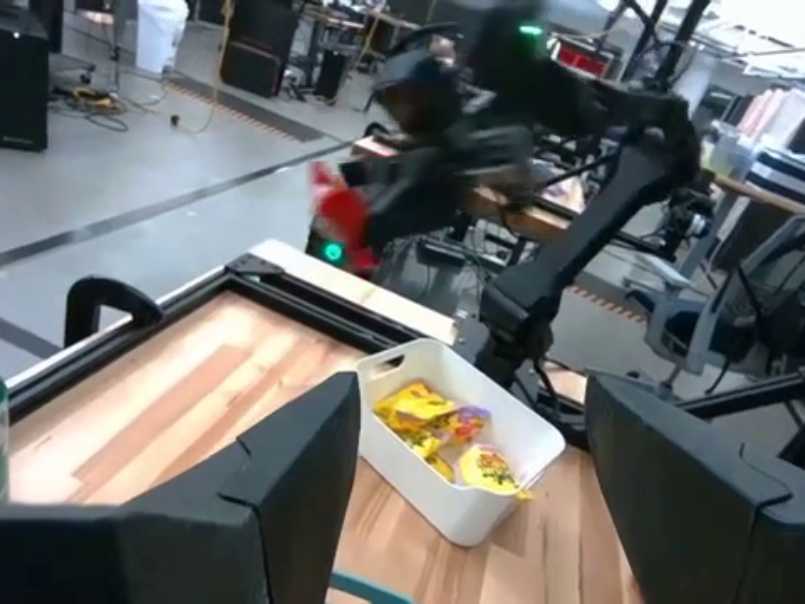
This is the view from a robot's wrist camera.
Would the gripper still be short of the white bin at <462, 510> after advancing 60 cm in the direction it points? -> No.
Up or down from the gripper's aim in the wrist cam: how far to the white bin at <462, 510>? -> 26.8 cm down.
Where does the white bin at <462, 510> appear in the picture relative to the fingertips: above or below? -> Below.
